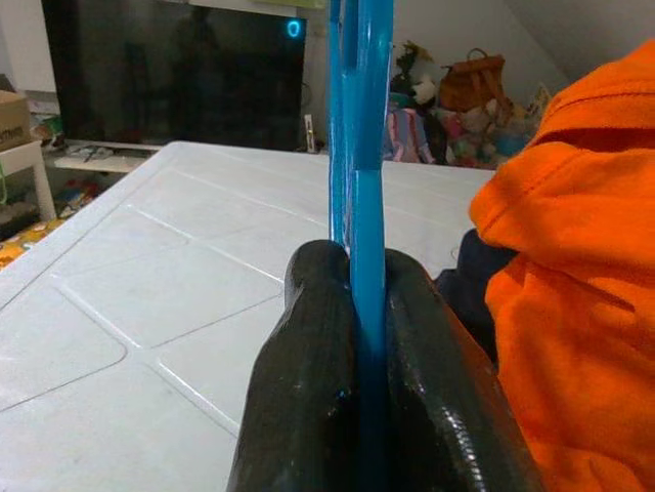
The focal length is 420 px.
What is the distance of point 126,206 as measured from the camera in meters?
0.43

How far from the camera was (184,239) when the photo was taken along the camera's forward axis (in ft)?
1.24

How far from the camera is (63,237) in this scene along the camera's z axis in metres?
0.36

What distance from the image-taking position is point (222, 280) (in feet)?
1.04

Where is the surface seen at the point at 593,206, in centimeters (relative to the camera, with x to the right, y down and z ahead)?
(10.6, -1.6, 16.7)

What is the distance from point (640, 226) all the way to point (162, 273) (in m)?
0.30

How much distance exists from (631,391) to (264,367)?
0.15m

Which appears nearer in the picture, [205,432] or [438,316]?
[438,316]

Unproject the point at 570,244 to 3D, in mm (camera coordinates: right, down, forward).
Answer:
(98, -1, 169)

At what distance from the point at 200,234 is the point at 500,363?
0.29m

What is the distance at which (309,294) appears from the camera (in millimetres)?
73

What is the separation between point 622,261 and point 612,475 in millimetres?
75

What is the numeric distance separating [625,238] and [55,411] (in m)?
0.26

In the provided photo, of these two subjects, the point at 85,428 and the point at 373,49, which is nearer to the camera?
the point at 373,49

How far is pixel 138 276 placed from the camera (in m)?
0.31

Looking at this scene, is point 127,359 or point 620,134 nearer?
point 620,134

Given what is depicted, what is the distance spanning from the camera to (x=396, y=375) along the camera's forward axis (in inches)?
2.48

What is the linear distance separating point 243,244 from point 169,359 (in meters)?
0.16

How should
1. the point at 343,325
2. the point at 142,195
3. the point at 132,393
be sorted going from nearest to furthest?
the point at 343,325, the point at 132,393, the point at 142,195

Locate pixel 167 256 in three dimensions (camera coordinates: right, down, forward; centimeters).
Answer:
(-13.5, 0.9, 34.3)

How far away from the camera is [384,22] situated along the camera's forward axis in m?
0.08

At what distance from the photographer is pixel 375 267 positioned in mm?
75

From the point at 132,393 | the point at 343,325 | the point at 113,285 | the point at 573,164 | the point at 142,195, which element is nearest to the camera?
the point at 343,325
